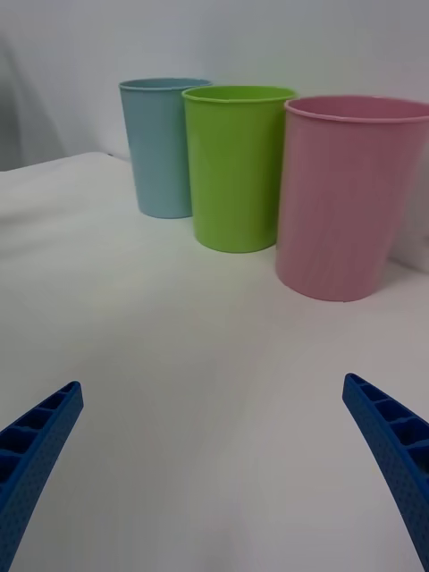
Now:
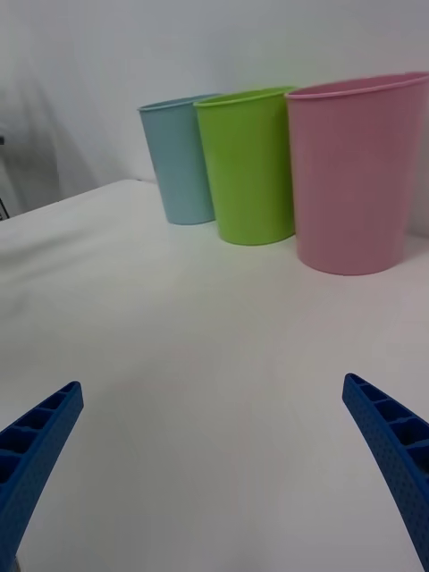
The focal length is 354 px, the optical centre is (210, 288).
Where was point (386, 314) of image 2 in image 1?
[362, 350]
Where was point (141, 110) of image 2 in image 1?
[122, 87]
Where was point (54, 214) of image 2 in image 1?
[12, 183]
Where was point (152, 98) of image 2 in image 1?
[133, 69]
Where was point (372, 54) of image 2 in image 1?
[377, 70]
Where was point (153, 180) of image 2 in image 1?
[126, 159]
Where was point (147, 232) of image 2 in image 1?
[117, 221]
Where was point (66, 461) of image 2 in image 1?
hidden
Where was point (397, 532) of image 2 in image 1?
out of view
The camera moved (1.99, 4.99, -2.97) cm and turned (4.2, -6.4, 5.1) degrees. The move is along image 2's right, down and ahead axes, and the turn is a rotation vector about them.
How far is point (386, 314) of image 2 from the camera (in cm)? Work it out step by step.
Same point in image 1: (362, 350)
Lens distortion: small
Without the rotation = (362, 350) rotated by (-4.2, 6.4, -5.1) degrees = (421, 365)
Disparity in y = 365 - 314 = 51 px
Pixels from centre = 365 - 288 = 77 px
Depth = (focal length × move down - pixels from centre × move ahead) / disparity = (354 × 4.99 - 77 × (-2.97)) / 51 = (1766.46 - (-228.69)) / 51 = 1995.15 / 51 = 39.1 cm
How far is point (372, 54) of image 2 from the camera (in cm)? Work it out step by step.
Same point in image 1: (377, 70)
Lens distortion: too large to triangulate
Depth by eye ≈ 46.7 cm
